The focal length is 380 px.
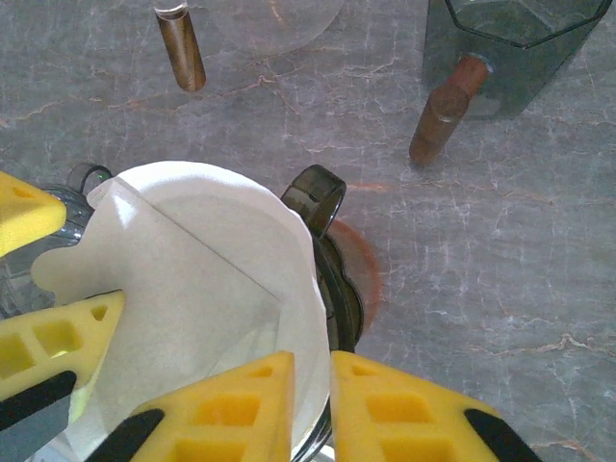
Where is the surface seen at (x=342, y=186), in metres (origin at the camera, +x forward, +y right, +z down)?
(0.137, 0.011, -0.015)

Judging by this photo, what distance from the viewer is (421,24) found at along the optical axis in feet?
0.909

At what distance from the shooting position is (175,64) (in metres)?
0.264

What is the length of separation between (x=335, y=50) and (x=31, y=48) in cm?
31.2

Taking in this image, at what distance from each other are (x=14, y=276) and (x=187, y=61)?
195mm

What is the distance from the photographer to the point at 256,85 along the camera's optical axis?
30.8cm

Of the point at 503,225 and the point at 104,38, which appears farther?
the point at 104,38

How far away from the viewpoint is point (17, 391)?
0.090 meters

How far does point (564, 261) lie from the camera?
24.5 centimetres

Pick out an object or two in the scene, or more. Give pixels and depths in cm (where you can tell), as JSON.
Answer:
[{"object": "coffee filter", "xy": [193, 279], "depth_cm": 15.2}, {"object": "clear dripper", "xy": [181, 49]}, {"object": "dark vessel", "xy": [443, 110], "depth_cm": 18.0}]

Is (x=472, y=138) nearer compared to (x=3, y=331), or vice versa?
(x=3, y=331)

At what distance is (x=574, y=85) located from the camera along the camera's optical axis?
249 mm

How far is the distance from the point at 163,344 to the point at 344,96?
0.219m

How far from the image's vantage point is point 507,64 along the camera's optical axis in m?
0.187

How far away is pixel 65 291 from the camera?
125mm

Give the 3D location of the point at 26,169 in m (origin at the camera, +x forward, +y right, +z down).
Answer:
(0.365, -0.280, -0.057)

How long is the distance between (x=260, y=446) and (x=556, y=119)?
28.1cm

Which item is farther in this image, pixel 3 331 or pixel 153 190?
pixel 153 190
